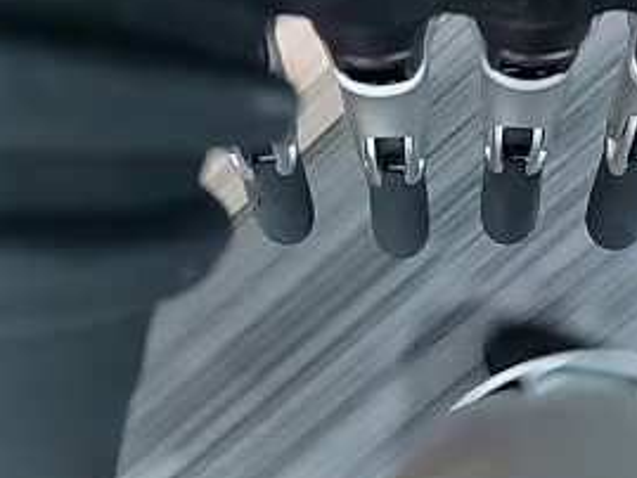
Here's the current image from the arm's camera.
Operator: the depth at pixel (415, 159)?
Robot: 17.1 cm
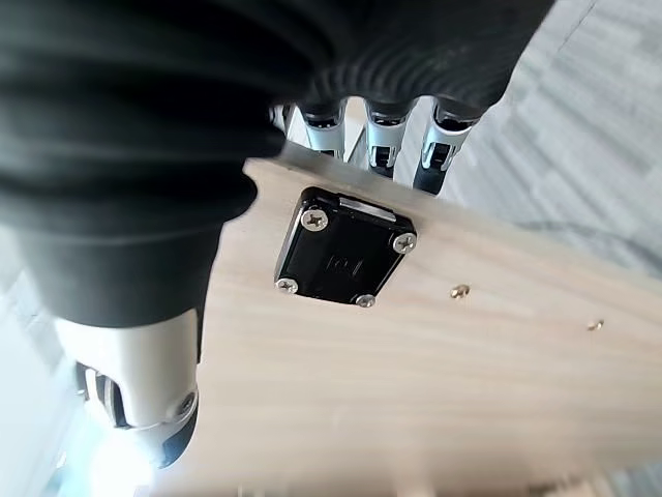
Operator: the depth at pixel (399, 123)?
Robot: 14.8 cm
